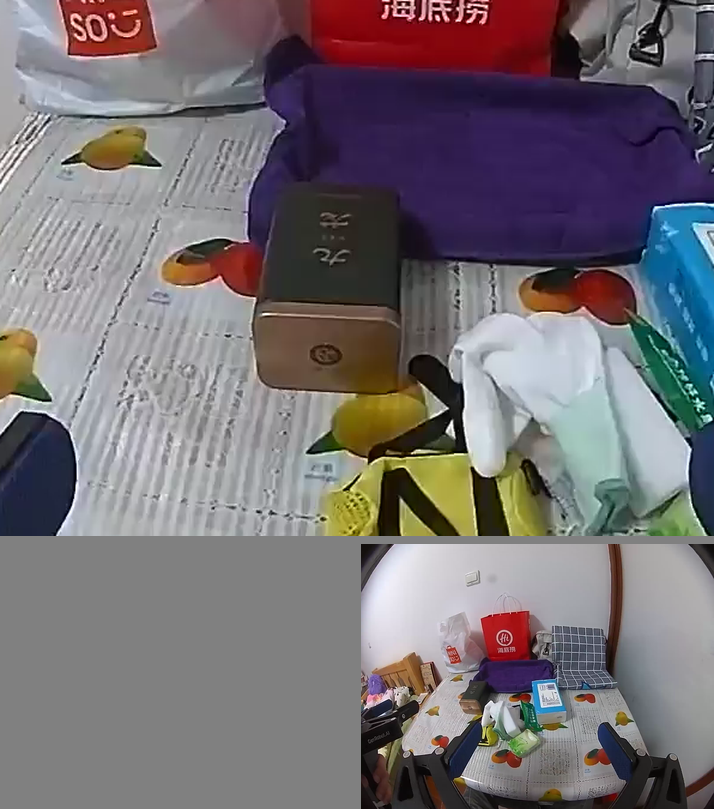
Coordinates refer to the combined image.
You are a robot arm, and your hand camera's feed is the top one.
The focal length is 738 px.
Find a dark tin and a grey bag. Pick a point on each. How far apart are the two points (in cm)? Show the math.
Dark tin: pixel (332, 289), depth: about 40.0 cm
Grey bag: pixel (619, 1), depth: about 65.1 cm
Gap in the image plane: about 34.6 cm
Depth gap = 65.1 - 40.0 = 25.1 cm
Straight-line distance = sqrt(gap in the image plane^2 + depth gap^2) = sqrt(34.6^2 + 25.1^2) = 42.7 cm
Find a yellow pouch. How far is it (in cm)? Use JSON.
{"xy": [428, 523], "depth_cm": 33.8}
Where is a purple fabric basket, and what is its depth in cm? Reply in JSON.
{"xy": [482, 157], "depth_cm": 61.2}
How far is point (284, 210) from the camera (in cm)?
45.3
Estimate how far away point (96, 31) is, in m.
0.566
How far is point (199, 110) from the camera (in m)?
0.656
